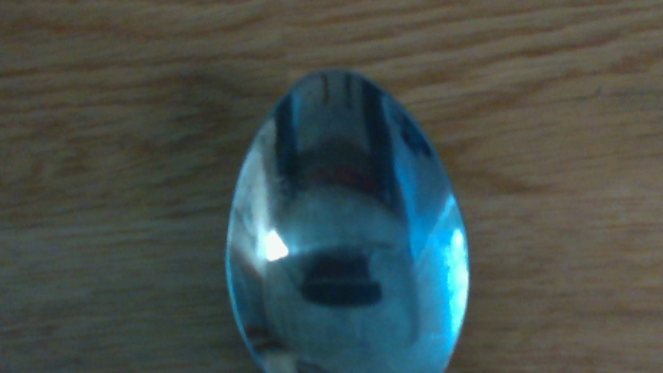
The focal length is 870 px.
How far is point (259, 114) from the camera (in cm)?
18.4
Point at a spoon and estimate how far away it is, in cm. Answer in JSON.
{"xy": [349, 258], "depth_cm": 14.7}
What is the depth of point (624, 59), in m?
0.187
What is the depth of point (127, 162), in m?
0.181
